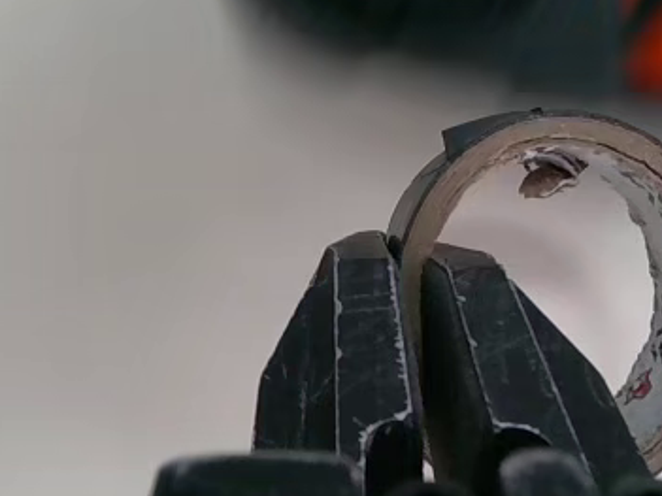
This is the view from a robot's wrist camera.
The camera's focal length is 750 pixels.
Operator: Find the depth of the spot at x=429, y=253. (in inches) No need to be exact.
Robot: Estimated at 4 in.
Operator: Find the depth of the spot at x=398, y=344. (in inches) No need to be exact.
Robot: Estimated at 3 in.
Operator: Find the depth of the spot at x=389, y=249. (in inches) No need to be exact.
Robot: Estimated at 4 in.
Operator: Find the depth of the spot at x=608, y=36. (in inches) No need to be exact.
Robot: Estimated at 5 in.
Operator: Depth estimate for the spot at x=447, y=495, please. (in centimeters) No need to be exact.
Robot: About 6 cm.
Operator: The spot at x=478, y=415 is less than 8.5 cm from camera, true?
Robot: yep
